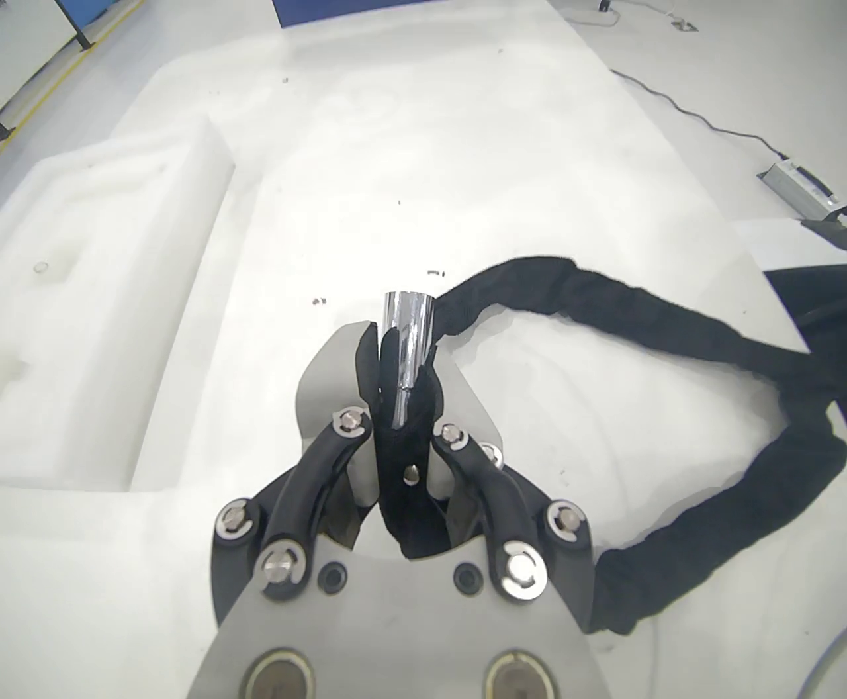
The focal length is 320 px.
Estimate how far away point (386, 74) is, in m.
0.345
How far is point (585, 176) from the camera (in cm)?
23.9
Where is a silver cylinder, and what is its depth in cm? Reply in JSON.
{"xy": [407, 321], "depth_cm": 12.1}
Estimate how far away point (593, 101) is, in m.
0.282
